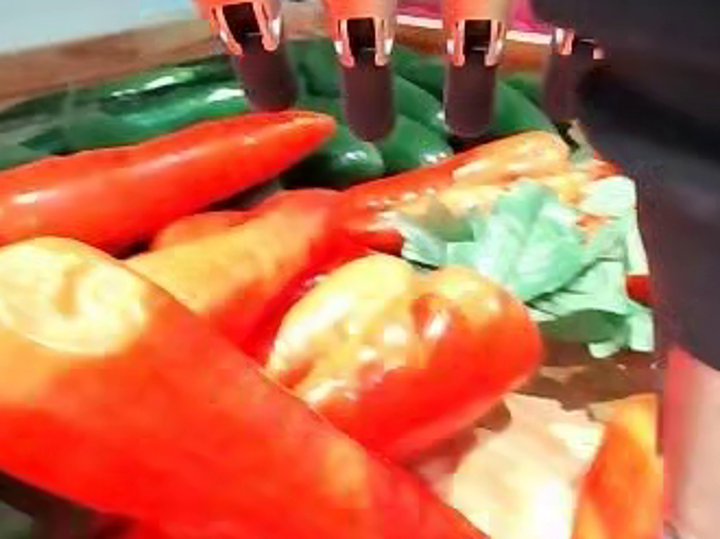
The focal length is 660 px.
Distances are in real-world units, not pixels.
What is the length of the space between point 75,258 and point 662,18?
9.9 centimetres

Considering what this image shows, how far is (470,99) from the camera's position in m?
0.167

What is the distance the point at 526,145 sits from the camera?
10.35 inches

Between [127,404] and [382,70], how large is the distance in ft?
0.336

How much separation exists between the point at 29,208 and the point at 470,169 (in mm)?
151

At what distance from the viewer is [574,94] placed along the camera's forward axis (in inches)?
2.63

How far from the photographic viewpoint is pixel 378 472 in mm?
135

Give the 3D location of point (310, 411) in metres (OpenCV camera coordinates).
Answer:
(-0.010, 0.029, 0.137)

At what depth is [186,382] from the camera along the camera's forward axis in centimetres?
12.2

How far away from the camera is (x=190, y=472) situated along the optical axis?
0.120 meters

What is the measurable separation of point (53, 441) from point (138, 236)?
5.90 inches

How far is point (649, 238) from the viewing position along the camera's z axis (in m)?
0.063

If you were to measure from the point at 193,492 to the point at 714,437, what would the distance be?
91mm

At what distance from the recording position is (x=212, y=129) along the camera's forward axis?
268mm

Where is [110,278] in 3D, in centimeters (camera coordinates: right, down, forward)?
(-4.0, 0.2, 11.1)

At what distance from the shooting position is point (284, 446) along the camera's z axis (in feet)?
0.415

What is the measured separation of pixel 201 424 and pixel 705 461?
3.36 inches

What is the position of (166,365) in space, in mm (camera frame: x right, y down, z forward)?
(-32, 16, 115)
